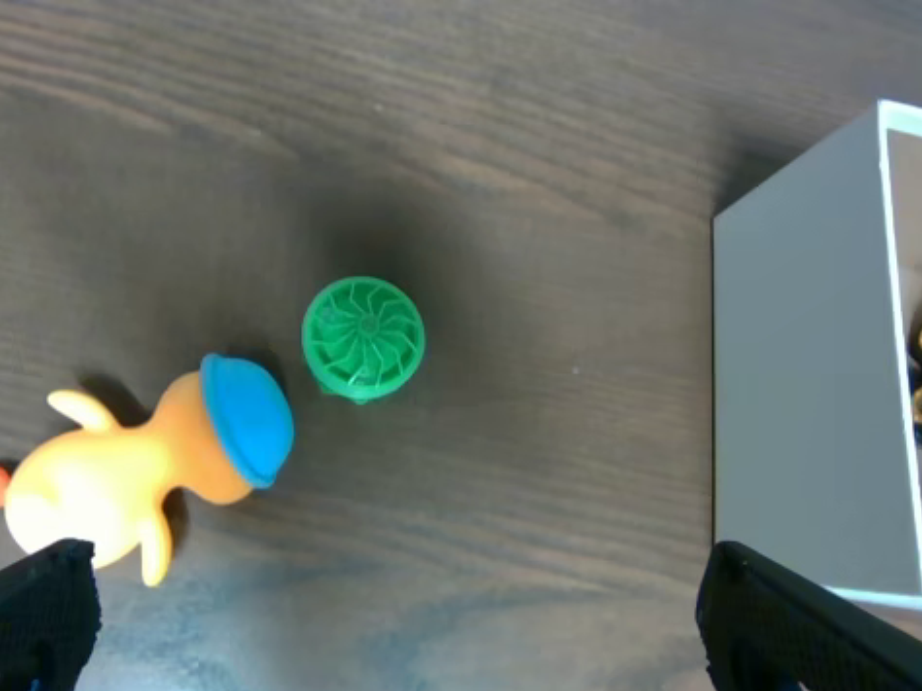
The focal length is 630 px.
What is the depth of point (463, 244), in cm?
31.2
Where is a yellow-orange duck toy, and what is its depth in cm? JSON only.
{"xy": [88, 485], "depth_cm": 21.3}
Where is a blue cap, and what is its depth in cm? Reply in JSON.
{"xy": [244, 400], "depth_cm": 23.0}
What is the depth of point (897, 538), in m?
0.20
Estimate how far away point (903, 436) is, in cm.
20.4
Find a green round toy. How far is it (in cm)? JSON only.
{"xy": [360, 322], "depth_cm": 26.3}
